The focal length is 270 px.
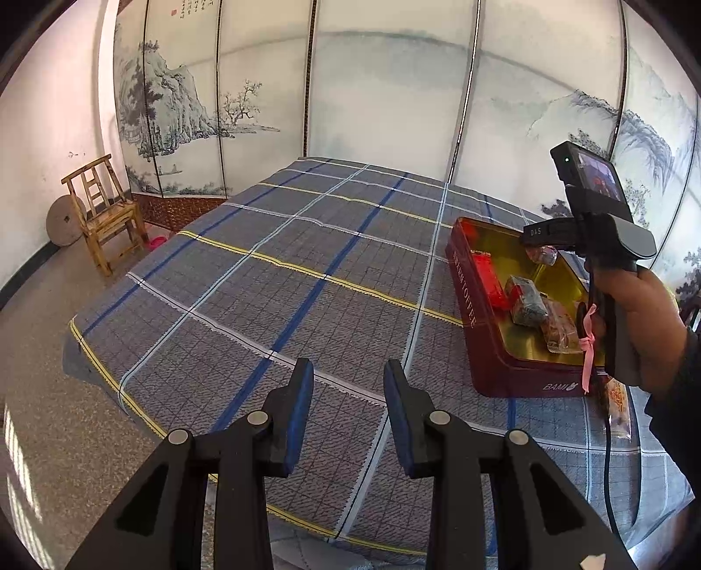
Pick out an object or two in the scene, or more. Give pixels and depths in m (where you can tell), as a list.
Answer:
- wooden chair [104, 210]
- dark red tin [490, 350]: 0.186 m
- painted screen [394, 88]: 0.612 m
- pink ribbon [587, 346]

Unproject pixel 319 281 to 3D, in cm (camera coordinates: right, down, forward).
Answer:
(-3.1, -1.8, 28.5)

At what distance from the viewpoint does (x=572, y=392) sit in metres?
0.184

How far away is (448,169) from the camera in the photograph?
28.56 inches

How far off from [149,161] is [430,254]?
5.405 feet

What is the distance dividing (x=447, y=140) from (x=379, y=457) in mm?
818

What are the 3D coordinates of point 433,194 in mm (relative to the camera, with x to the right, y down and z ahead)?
(183, -223, 534)

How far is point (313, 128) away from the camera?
774 millimetres

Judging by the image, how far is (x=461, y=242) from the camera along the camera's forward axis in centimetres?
29.4

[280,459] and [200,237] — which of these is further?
[200,237]

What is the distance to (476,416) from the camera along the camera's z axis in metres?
0.183

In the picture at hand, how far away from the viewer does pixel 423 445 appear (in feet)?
0.225

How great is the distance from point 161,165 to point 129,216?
1.306 feet

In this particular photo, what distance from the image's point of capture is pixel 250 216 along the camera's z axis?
39.1 cm

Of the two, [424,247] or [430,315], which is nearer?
[430,315]

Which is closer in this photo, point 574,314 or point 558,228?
point 558,228

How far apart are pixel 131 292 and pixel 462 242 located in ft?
1.308

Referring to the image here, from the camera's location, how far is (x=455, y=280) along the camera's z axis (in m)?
0.301
